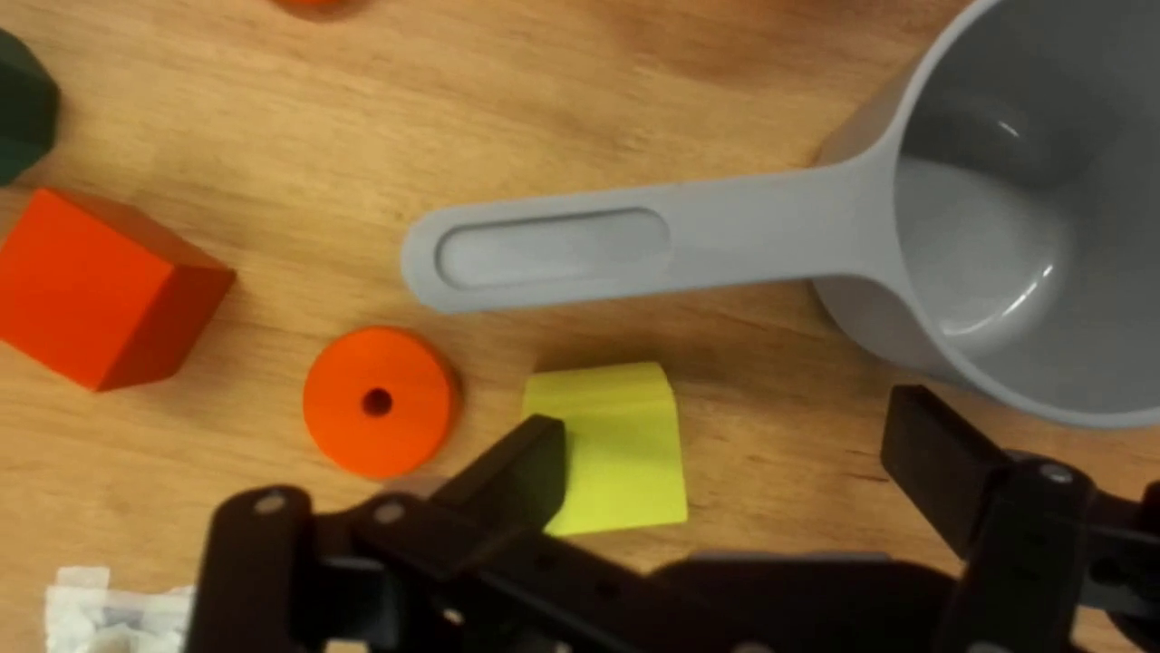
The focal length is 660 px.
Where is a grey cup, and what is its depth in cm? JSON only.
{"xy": [964, 225], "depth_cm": 17.5}
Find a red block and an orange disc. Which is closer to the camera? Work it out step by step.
Red block: at (114, 291), depth ≈ 13.7 cm
Orange disc: at (381, 397), depth ≈ 16.5 cm
Comparison: 13.7 < 16.5
Closer: red block
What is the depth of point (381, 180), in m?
0.168
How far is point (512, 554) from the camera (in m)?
0.093
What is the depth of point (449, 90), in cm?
16.8
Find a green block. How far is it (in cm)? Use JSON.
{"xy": [30, 93], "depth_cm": 15.4}
